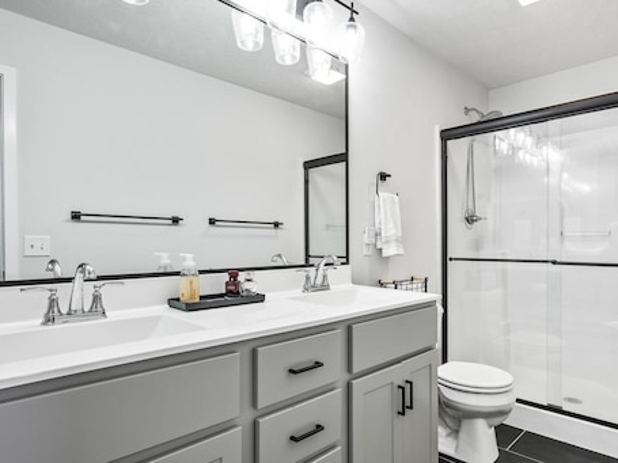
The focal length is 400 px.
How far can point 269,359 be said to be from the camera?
116 centimetres

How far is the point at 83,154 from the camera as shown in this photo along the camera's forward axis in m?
1.38

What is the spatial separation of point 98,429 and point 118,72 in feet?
3.74

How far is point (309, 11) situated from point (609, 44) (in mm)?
2094

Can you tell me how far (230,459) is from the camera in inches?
41.9

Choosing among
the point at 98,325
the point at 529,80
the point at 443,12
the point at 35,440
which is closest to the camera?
the point at 35,440

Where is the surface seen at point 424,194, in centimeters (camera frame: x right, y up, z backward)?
(79, 25, -264)

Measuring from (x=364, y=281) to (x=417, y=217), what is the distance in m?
0.65

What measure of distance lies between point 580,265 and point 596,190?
0.47 meters

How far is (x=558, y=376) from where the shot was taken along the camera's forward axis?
90.0 inches

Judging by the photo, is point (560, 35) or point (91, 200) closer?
point (91, 200)

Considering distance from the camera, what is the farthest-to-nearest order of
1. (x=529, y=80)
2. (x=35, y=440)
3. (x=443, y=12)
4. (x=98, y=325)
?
(x=529, y=80), (x=443, y=12), (x=98, y=325), (x=35, y=440)

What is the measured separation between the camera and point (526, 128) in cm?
242

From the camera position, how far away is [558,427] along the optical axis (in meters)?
2.17

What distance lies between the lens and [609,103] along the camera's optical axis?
1.93 meters

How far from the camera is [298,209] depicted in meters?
1.94

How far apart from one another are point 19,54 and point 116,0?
14.7 inches

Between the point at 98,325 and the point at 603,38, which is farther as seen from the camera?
the point at 603,38

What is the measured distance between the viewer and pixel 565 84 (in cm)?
287

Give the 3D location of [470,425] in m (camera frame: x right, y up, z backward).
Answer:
(0.85, -1.01, -2.00)

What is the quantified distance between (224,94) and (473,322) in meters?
2.12

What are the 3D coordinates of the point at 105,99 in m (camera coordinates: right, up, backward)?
(-0.67, 0.44, -1.43)

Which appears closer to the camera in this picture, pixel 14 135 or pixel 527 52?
pixel 14 135
